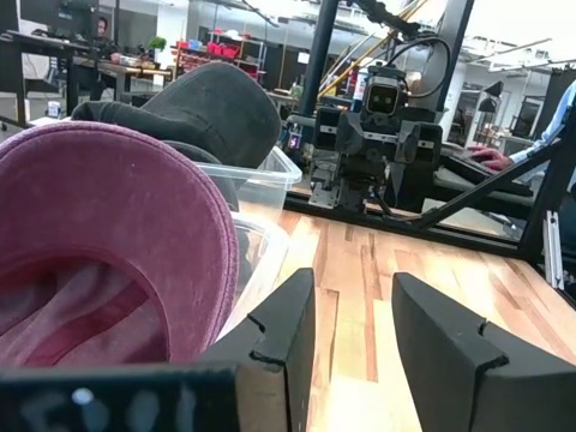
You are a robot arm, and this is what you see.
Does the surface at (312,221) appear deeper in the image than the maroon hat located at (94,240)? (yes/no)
yes

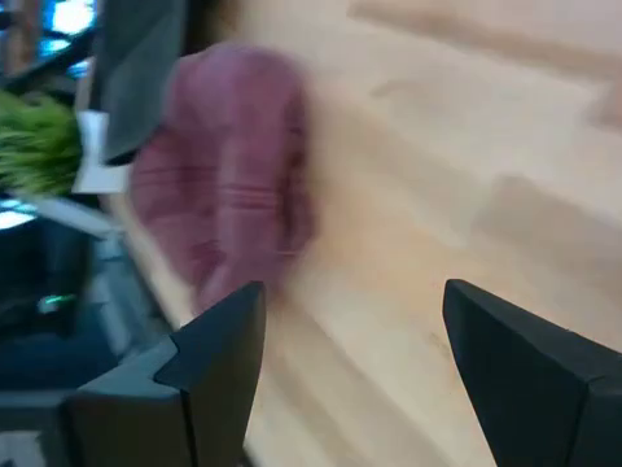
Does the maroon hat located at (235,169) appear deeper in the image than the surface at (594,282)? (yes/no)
yes

